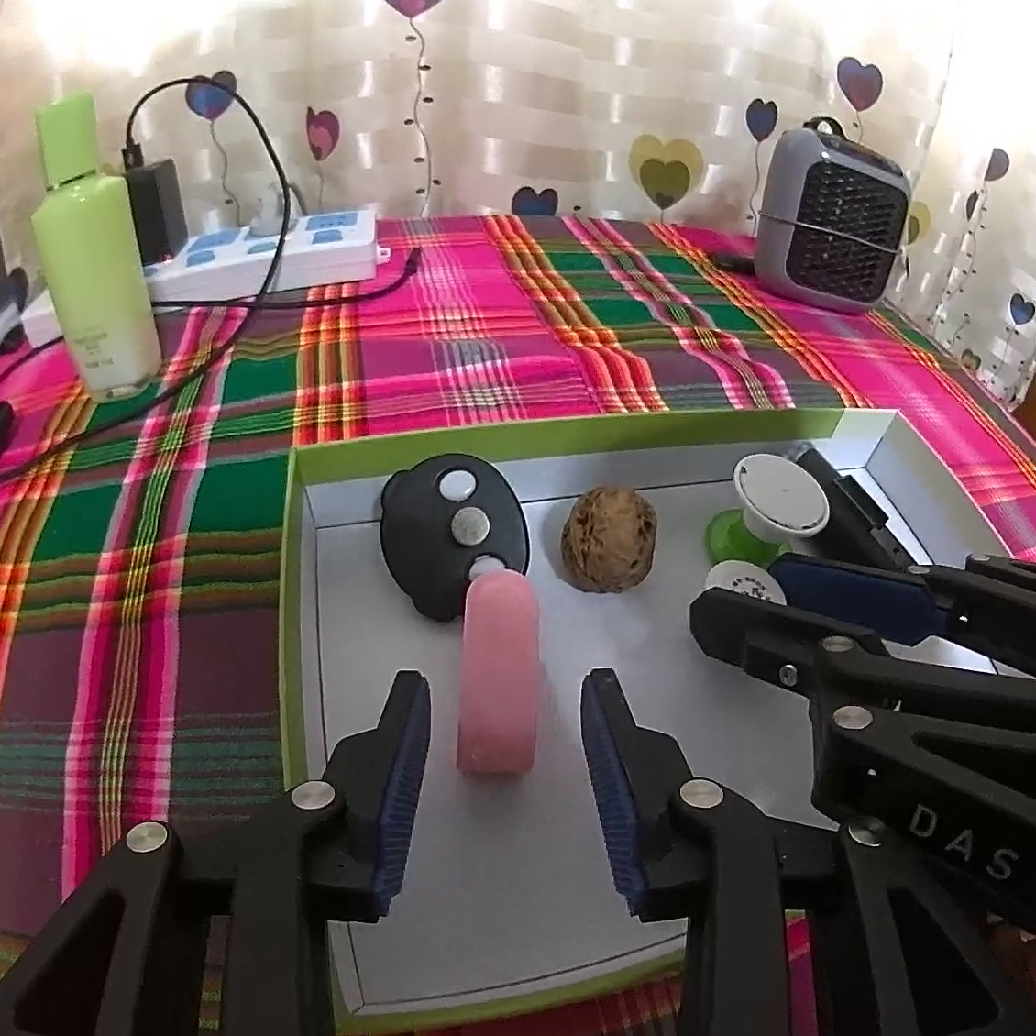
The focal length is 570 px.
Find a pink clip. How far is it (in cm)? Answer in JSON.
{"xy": [497, 673], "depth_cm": 12.4}
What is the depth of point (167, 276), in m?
0.269
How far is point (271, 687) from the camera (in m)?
0.142
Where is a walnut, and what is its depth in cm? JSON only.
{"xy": [610, 538], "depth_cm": 15.1}
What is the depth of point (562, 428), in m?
0.169
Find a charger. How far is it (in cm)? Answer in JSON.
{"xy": [159, 210], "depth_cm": 25.2}
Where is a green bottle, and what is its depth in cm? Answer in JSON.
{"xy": [93, 269], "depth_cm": 17.5}
